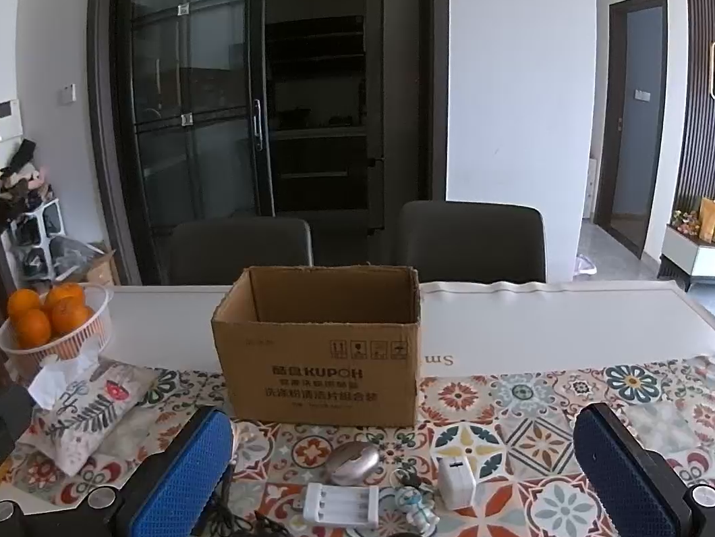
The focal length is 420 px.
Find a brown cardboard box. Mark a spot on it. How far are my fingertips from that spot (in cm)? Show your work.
Where the fingertips would meet: at (405, 403), depth ≈ 12.9 cm
Brown cardboard box: at (314, 346), depth ≈ 43.1 cm
Ahead = object depth - fingertip depth = 43.1 - 12.9 = 30.2 cm
Right of the fingertips ≈ -9.3 cm
Down from the fingertips ≈ 2.5 cm
Straight-line distance = √(ahead² + right² + down²) = √(30.2² + (-9.3)² + 2.5²) = 31.7 cm
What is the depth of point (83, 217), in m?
1.57
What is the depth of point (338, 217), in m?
3.44
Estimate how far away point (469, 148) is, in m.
1.52
